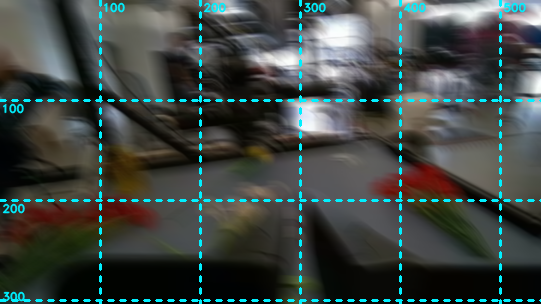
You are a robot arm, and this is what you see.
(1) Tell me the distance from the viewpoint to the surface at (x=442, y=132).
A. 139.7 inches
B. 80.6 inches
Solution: A. 139.7 inches
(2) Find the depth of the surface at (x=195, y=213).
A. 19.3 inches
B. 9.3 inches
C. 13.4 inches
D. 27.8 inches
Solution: A. 19.3 inches
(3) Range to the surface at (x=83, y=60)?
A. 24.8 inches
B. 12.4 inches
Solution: A. 24.8 inches
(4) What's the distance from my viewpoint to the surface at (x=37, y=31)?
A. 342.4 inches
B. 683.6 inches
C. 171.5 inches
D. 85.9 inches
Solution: C. 171.5 inches
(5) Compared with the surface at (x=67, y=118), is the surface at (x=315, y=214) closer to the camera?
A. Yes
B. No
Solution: A. Yes
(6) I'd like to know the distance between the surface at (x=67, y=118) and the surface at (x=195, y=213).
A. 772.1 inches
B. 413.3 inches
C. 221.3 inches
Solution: C. 221.3 inches
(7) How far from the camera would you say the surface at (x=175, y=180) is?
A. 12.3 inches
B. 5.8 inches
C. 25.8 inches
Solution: C. 25.8 inches
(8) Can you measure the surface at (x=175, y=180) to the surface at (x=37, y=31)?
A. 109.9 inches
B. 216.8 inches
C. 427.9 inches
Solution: B. 216.8 inches
